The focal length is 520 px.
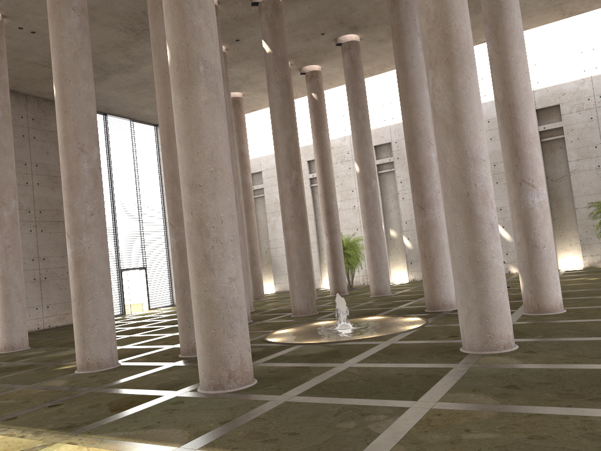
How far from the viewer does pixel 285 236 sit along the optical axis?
16.6 meters

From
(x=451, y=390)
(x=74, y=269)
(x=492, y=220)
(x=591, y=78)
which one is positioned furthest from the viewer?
(x=591, y=78)

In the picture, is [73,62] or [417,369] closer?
[417,369]

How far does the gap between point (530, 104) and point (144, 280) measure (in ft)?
71.8

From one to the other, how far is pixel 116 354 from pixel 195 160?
17.2 ft

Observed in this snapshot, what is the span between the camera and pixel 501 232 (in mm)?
24500

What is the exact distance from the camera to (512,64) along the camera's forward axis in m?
11.4

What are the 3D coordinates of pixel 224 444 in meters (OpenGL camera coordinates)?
(-0.76, -2.17, -5.18)

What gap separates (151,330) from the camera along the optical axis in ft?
55.8

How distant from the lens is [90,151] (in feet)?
35.3

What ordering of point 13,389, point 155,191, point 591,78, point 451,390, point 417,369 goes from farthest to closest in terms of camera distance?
point 155,191
point 591,78
point 13,389
point 417,369
point 451,390

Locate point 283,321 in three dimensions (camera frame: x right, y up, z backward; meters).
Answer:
(-0.51, -2.84, -15.40)

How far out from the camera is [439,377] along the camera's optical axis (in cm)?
682

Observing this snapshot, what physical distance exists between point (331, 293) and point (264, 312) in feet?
17.1

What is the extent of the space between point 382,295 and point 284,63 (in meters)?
9.43

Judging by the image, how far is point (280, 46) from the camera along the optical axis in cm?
1686

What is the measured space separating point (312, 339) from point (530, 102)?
707cm

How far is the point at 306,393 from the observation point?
678cm

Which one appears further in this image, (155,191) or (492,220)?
(155,191)

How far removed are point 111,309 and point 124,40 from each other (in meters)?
12.3

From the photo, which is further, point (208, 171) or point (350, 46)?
point (350, 46)

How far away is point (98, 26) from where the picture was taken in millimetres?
17949

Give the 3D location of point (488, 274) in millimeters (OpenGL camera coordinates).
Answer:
(2886, -754, -8010)
